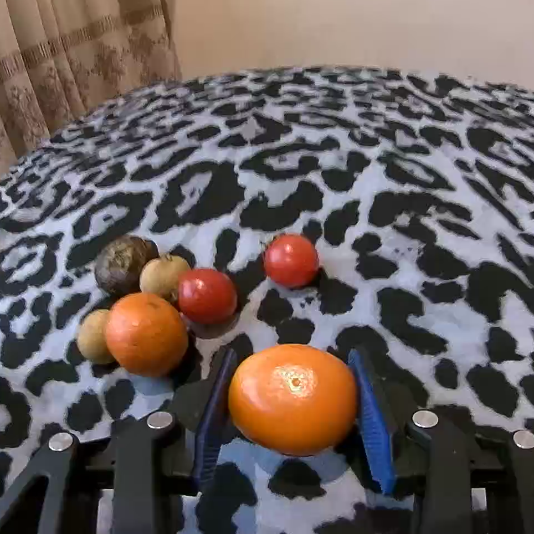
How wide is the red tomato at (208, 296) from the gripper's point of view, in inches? About 1.1in, judging by the image.
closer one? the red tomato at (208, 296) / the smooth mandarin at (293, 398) The smooth mandarin is closer to the camera.
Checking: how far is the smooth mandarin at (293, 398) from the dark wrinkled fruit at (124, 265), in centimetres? Straight line: 13.0cm.
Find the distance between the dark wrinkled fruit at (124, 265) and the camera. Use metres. It's 0.174m away.
